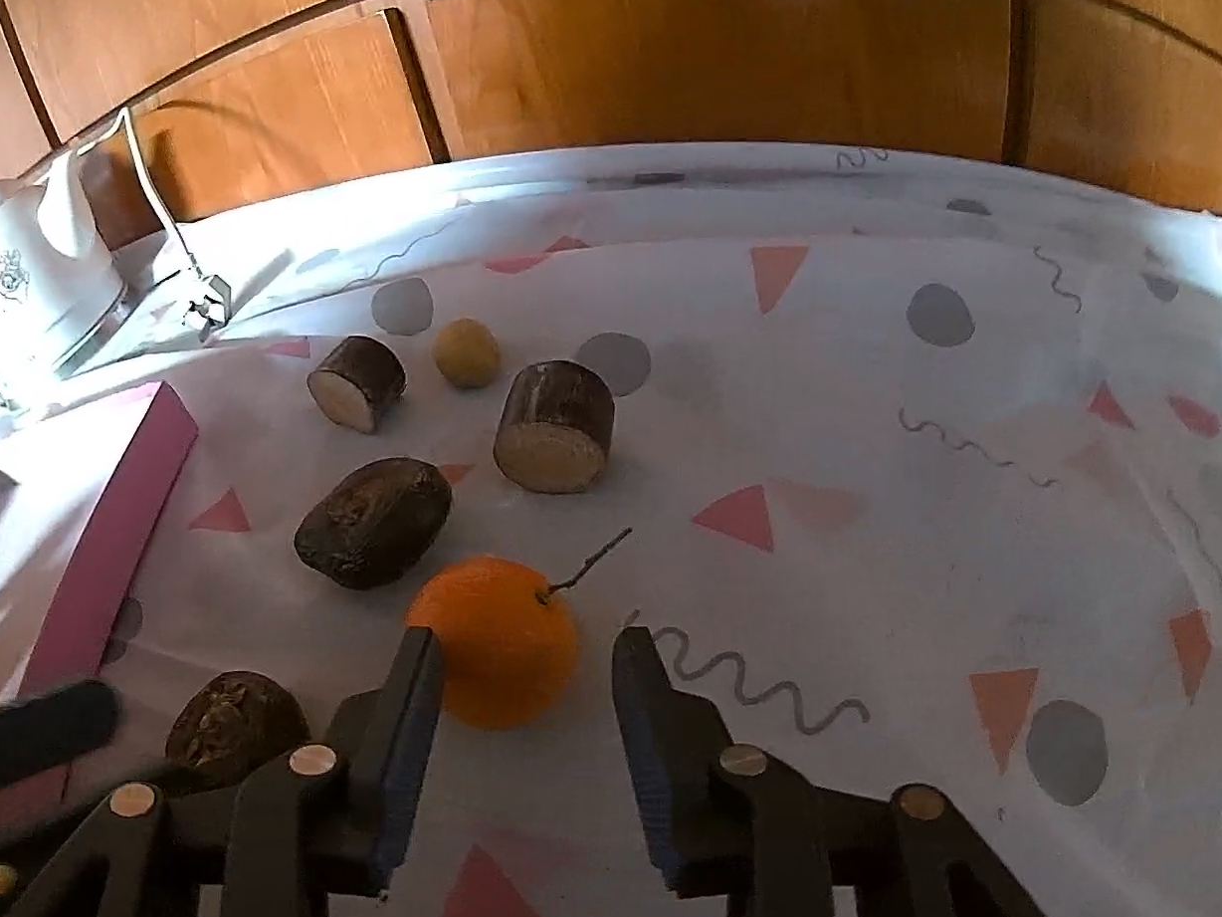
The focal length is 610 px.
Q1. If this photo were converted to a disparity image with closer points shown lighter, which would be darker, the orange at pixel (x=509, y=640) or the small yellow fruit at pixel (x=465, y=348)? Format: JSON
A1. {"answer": "the small yellow fruit"}

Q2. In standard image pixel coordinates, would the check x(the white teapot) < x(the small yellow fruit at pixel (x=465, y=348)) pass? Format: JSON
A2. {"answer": "yes"}

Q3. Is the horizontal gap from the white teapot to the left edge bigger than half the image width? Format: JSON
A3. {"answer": "no"}

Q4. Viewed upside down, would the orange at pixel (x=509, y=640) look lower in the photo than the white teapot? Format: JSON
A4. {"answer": "no"}

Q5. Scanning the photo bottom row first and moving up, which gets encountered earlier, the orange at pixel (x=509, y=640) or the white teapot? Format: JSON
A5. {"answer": "the orange"}

